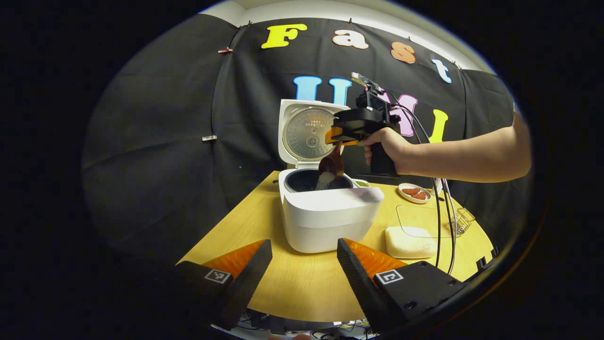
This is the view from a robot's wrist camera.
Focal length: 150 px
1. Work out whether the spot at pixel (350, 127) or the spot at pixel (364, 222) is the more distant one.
the spot at pixel (364, 222)
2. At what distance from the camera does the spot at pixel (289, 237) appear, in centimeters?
33.0 cm
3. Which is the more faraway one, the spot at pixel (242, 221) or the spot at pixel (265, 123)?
the spot at pixel (265, 123)
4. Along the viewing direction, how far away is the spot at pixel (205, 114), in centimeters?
66.9 cm
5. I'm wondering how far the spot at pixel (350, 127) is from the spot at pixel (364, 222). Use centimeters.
23.5 cm
